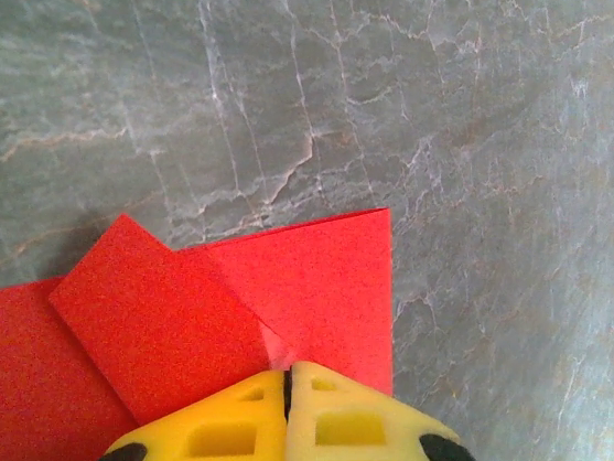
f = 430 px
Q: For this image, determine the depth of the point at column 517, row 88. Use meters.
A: It's 0.175 m away.
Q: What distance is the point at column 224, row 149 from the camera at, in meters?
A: 0.080 m.
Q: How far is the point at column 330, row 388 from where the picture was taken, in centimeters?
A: Close to 8.1 cm.
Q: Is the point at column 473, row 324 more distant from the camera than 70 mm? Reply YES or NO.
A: YES
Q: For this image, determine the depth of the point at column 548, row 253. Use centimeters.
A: Somewhere near 22.2 cm.
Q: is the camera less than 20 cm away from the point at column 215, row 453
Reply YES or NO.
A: YES
